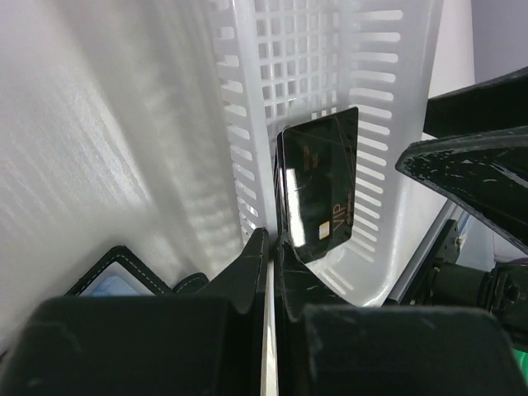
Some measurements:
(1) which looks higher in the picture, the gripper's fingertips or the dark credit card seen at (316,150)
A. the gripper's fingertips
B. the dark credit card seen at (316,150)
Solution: B
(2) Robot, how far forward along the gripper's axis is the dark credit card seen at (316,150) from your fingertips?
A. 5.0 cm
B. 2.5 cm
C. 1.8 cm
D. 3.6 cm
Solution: A
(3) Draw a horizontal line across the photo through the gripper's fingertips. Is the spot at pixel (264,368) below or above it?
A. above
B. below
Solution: B
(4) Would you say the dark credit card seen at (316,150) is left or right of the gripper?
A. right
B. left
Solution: A
